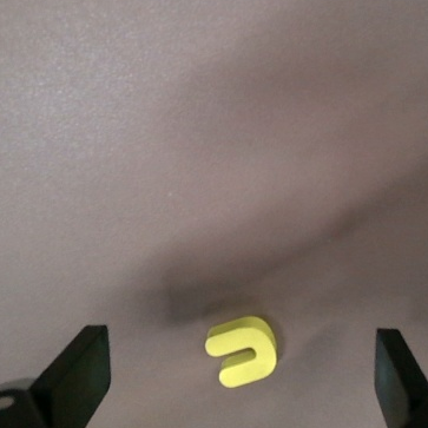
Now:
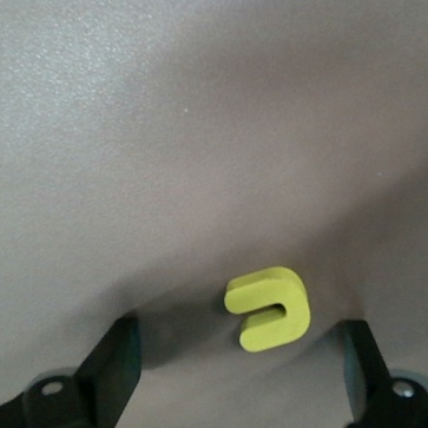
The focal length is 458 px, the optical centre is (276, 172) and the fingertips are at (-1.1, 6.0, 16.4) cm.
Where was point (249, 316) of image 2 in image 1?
[226, 357]
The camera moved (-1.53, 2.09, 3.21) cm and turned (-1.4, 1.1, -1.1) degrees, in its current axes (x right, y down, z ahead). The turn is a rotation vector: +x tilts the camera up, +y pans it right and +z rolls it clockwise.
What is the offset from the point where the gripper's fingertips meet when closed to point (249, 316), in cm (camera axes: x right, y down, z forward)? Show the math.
Match in image 1: (226, 357)
Lens distortion: small
Without the rotation = (226, 357) rotated by (1.4, -1.1, 1.1) degrees = (214, 343)
Shift in x = 214 − 249 = -35 px
Pixels from centre = 214 − 276 = -62 px
Depth = (focal length × move right − pixels from centre × move ahead) / shift = (458 × (-1.53) − (-62) × 3.21) / (-35) = (-700.74 − (-199.02)) / (-35) = -501.72 / (-35) = 14.3 cm
Right of the camera = (x − centre x) × depth / focal length = (249 − 276) × 14.3 / 458 = -0.8 cm
Down from the camera = (y − centre y) × depth / focal length = (316 − 172) × 14.3 / 458 = 4.5 cm
From the fingertips = (right, down, depth) − fingertips = (-0.8, 4.5, 14.3) − (-1.1, 6.0, 16.4) = (0.3, -1.5, -2.1) cm
Between the fingers? maybe
